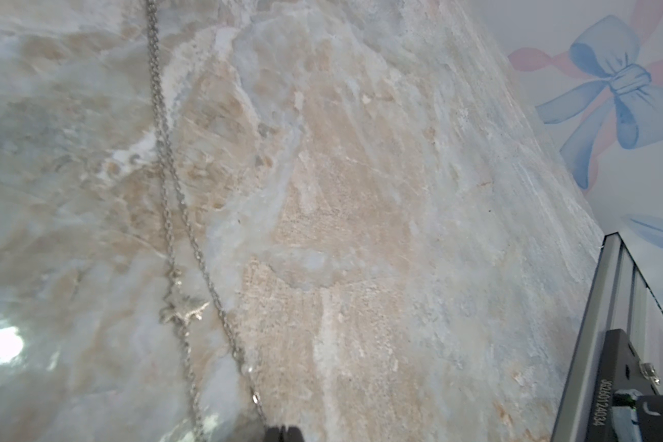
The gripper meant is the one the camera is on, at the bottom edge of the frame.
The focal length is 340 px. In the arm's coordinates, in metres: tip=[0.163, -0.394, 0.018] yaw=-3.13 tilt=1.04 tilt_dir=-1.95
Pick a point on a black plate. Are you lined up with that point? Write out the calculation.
Black plate: at (600, 404)
Spot straight below the gripper: (272, 439)
Offset right in the picture ≈ 0.247 m
Offset up in the picture ≈ 0.014 m
Picture right, in the arm's axes = (cos(yaw), sin(yaw)) = (cos(-3.13), sin(-3.13)) = (-1.000, -0.012)
Picture up, in the arm's axes = (-sin(yaw), cos(yaw)) = (0.012, -1.000)
Move = offset right * picture right + offset up * picture up = 0.247 * (-1.000, -0.012) + 0.014 * (0.012, -1.000) = (-0.247, -0.017) m
New position = tip + move = (0.163, -0.394) + (-0.247, -0.017) = (-0.084, -0.411) m
Distance to move = sqrt((-0.247)^2 + (-0.017)^2) = 0.248 m
Lined up (within 0.02 m)? 0.248 >= 0.02, so no
